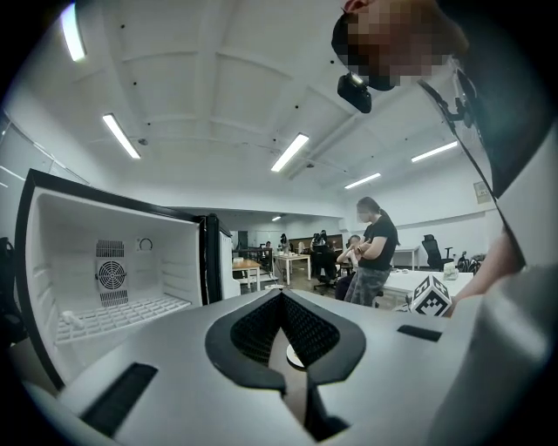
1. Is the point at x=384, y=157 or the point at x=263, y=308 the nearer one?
the point at x=263, y=308
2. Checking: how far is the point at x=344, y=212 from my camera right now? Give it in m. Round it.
5.4 m
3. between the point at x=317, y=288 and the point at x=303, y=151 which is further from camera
the point at x=303, y=151
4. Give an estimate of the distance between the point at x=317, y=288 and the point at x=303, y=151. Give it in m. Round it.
3.6 m
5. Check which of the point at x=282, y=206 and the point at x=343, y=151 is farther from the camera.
the point at x=282, y=206
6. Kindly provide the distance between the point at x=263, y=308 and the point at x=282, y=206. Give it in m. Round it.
4.1 m
